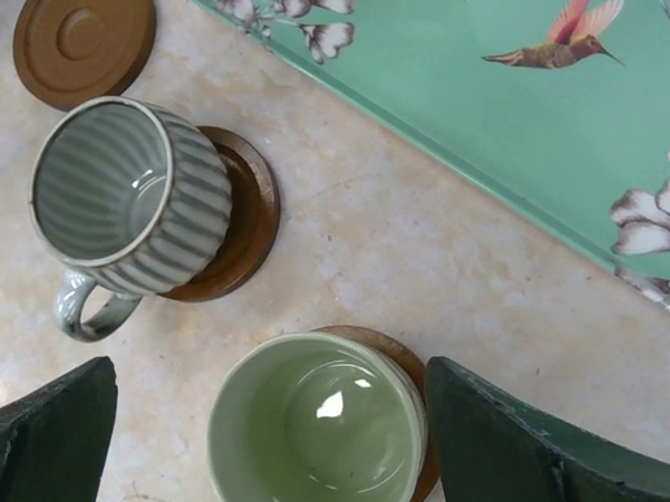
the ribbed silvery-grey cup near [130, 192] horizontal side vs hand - Left.
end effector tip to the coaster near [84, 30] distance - 34.4 cm.
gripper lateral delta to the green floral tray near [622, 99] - 17.7 cm to the right.
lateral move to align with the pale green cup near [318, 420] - 2.1 cm to the right.
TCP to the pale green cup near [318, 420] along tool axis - 6.4 cm.
